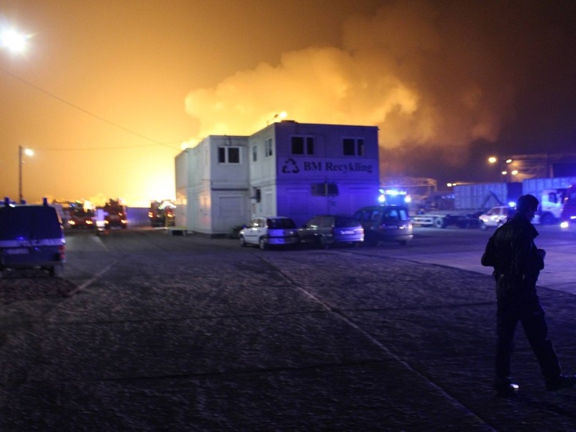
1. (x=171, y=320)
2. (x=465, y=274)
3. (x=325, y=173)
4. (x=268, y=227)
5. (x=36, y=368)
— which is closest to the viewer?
(x=36, y=368)

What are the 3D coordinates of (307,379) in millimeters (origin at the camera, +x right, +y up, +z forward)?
(211, -1740, 6077)

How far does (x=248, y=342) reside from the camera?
774 cm

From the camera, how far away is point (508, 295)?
5248 millimetres

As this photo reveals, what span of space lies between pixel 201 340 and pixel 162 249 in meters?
18.9

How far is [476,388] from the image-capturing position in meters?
5.62

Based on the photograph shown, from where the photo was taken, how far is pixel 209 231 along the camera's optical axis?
3730cm

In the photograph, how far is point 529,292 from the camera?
17.1ft

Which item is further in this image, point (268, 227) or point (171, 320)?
point (268, 227)

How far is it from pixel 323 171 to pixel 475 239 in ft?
33.3

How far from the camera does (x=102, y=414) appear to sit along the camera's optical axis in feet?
17.0

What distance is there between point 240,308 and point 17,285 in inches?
265

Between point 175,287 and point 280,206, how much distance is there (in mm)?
20154

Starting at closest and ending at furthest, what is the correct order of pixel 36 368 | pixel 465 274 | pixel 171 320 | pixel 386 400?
pixel 386 400 → pixel 36 368 → pixel 171 320 → pixel 465 274

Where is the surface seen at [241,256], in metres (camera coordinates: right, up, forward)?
(-1.73, -1.53, 21.27)

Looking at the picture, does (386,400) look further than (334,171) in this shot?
No

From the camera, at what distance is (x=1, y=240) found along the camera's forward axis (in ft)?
46.6

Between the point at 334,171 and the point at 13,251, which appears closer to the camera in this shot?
the point at 13,251

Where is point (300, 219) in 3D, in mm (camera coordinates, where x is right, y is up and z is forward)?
(760, -178, 33526)

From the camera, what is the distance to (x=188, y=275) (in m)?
15.3

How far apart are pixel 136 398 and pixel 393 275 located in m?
9.62

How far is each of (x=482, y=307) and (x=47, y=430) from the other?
734 cm

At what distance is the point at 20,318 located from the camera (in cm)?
966
